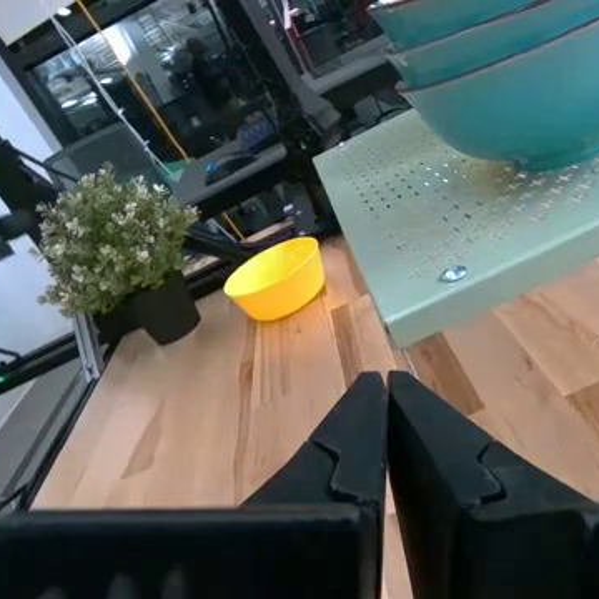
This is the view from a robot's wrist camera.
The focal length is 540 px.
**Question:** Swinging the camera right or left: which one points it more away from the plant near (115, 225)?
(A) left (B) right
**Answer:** (B) right

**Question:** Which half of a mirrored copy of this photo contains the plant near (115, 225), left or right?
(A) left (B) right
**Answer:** (B) right

